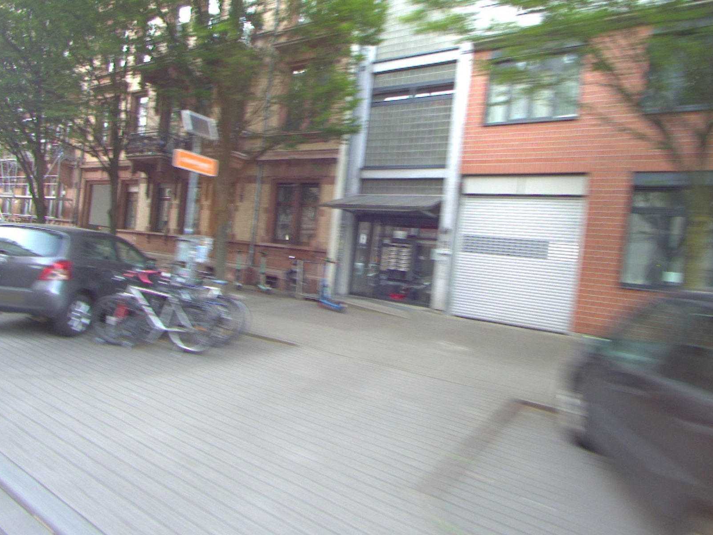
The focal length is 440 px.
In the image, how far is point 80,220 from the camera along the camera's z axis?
22987mm

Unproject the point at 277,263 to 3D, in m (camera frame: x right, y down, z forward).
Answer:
(-2.74, -0.14, 15.47)

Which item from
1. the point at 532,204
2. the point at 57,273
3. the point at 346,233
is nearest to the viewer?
the point at 57,273

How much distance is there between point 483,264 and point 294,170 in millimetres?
7260

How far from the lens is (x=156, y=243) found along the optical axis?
1915 cm

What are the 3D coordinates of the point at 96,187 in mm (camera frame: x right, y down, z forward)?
(-13497, -4027, 23404)

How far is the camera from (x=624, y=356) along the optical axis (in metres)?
3.46

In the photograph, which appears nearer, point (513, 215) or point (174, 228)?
point (513, 215)

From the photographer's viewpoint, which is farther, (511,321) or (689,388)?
(511,321)

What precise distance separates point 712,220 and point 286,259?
464 inches

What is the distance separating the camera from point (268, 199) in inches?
624

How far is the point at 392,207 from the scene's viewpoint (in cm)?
1202

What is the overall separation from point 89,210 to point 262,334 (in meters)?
20.0

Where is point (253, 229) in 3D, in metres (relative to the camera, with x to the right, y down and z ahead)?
(-3.72, -1.33, 16.09)

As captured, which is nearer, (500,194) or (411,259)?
(500,194)

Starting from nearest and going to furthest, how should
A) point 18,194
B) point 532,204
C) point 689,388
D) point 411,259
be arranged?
point 689,388, point 532,204, point 411,259, point 18,194

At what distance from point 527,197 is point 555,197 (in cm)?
66

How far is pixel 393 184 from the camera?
13411 millimetres

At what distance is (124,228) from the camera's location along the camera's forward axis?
21313 mm

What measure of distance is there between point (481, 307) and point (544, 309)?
160 centimetres

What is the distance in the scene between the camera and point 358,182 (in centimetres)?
1410

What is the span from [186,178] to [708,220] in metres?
17.2

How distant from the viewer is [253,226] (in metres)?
16.0
